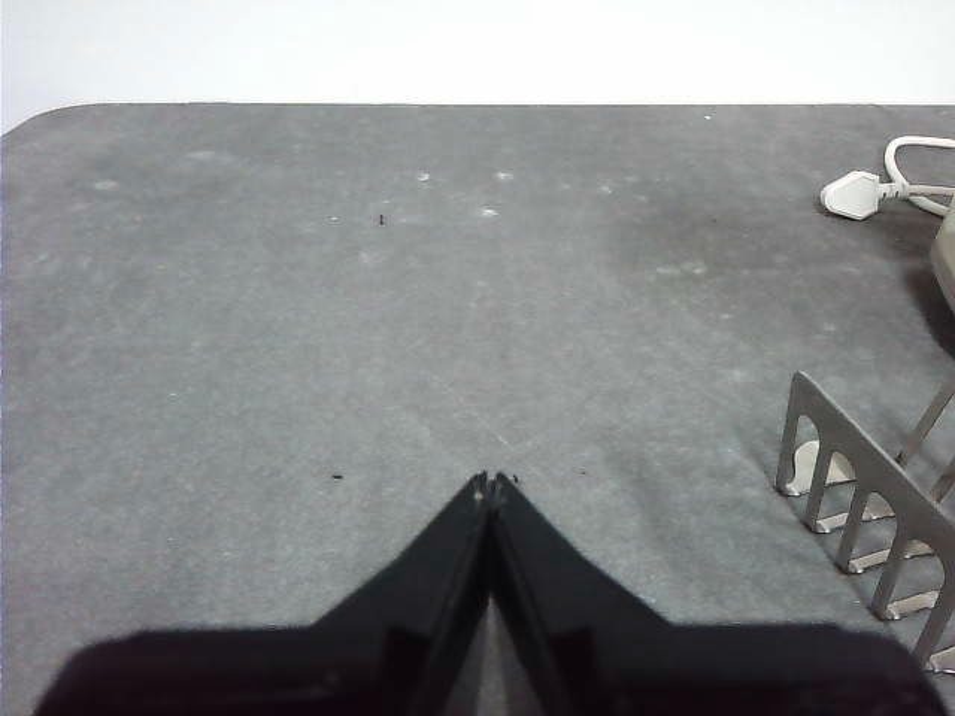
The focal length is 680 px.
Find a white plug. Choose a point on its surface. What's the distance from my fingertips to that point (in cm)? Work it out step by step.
Where the fingertips would meet: pixel (494, 521), depth ~ 12.3 cm
White plug: pixel (854, 194), depth ~ 48.6 cm
Forward = object depth - fingertip depth = 48.6 - 12.3 = 36.3 cm
Right of the fingertips ~ 26.0 cm
Down from the fingertips ~ -14.7 cm
Straight-line distance = sqrt(forward**2 + right**2 + down**2) = sqrt(36.3**2 + 26.0**2 + (-14.7)**2) = 47.0 cm
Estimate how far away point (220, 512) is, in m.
0.258
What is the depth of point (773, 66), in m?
0.711
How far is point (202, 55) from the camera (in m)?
0.656
